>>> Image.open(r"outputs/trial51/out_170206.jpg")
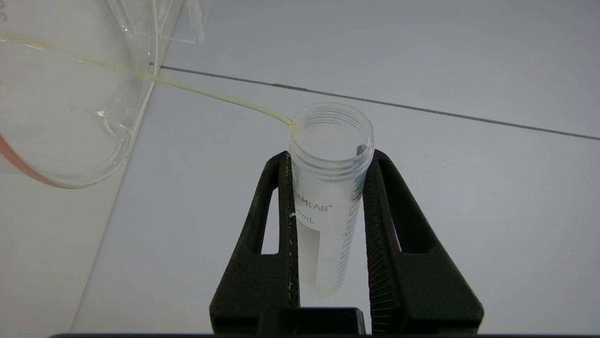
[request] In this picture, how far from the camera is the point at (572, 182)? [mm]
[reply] 428
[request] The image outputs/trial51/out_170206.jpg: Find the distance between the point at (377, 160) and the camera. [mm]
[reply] 149
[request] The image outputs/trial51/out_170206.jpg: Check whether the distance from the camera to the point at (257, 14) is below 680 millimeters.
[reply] Yes.
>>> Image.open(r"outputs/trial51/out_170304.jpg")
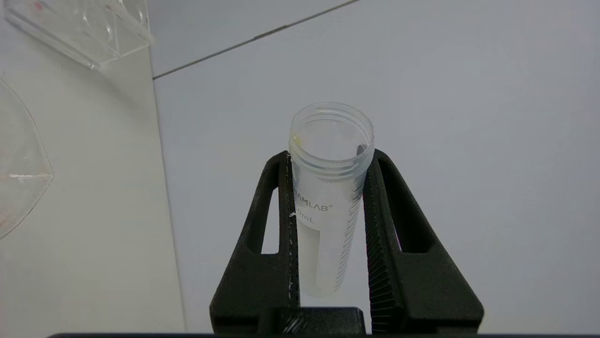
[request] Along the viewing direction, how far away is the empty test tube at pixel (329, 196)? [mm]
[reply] 149
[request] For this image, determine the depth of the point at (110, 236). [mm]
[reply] 270
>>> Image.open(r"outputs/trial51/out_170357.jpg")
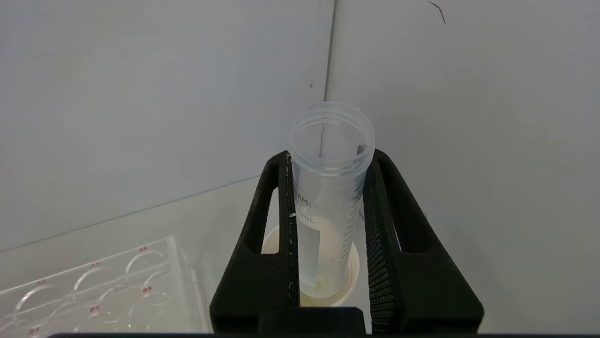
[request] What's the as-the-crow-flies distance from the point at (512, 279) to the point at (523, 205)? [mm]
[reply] 54
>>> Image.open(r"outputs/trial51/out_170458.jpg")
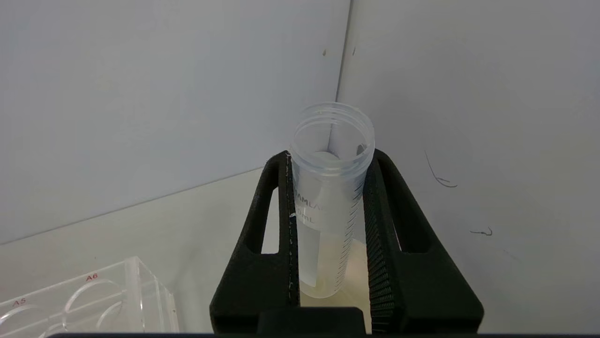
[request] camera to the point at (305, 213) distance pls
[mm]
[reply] 124
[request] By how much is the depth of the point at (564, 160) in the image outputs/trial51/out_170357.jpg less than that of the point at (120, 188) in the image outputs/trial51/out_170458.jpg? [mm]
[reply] 132
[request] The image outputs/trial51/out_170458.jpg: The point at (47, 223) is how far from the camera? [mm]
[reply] 268
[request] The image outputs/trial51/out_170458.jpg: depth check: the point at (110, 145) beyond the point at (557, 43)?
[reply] Yes.
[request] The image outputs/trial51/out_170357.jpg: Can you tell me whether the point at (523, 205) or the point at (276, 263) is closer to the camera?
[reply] point at (276, 263)
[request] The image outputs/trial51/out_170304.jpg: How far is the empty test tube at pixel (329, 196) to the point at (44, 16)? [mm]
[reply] 296
